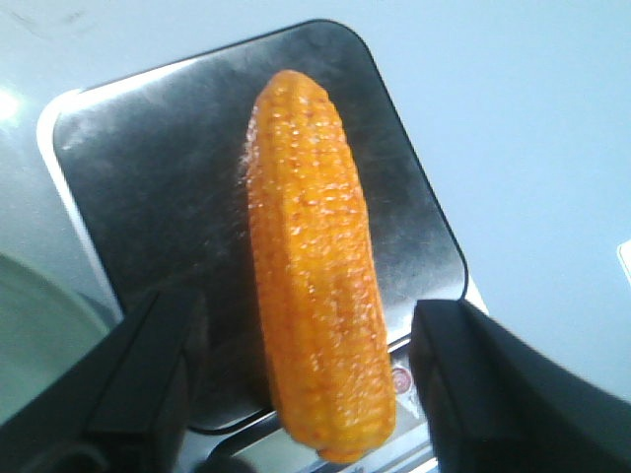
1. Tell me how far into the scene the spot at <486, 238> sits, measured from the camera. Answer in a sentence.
The camera is separated from the spot at <486, 238> by 26.0 cm.
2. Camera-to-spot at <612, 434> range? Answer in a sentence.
The distance from the camera to the spot at <612, 434> is 6.3 cm.
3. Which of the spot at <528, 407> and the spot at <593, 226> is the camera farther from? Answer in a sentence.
Of the spot at <528, 407> and the spot at <593, 226>, the more distant from the viewpoint is the spot at <593, 226>.
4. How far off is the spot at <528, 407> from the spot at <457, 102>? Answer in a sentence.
The 3D distance between the spot at <457, 102> and the spot at <528, 407> comes to 22.0 cm.
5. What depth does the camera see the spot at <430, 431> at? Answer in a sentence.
Along the camera's viewing axis, the spot at <430, 431> is 9.5 cm out.
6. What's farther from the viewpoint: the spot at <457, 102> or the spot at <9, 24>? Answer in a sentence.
In this photo, of the spot at <457, 102> and the spot at <9, 24>, the more distant one is the spot at <457, 102>.
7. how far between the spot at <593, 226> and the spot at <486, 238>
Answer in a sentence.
The Euclidean distance from the spot at <593, 226> to the spot at <486, 238> measures 6.9 cm.
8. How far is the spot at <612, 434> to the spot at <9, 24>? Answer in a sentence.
The estimated distance from the spot at <9, 24> to the spot at <612, 434> is 26.3 cm.
